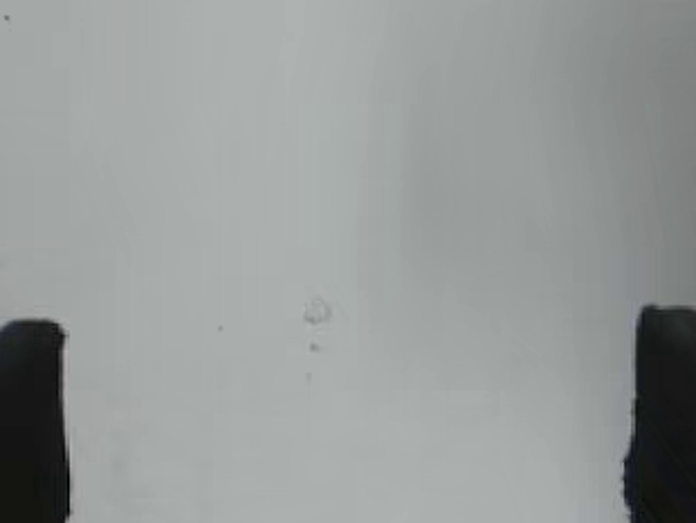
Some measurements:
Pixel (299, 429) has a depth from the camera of 12.5 inches.
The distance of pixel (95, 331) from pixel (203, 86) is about 3.1 inches.
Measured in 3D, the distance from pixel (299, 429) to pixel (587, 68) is 5.1 inches.
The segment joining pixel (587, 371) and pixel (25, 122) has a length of 7.2 inches.
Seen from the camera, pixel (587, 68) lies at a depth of 12.0 inches.
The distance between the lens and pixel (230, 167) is 12.8 inches.
